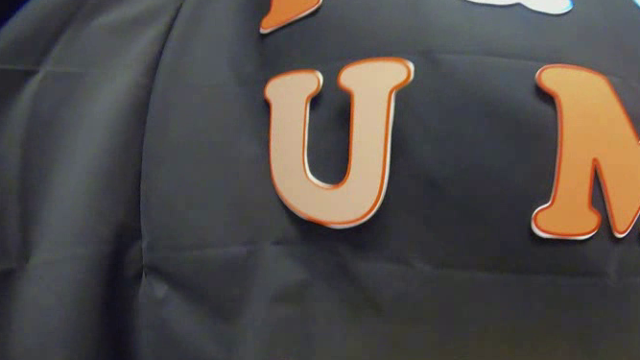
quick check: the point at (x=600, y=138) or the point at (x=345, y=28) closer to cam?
point at (x=600, y=138)

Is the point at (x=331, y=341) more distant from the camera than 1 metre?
No

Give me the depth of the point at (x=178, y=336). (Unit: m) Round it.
0.59

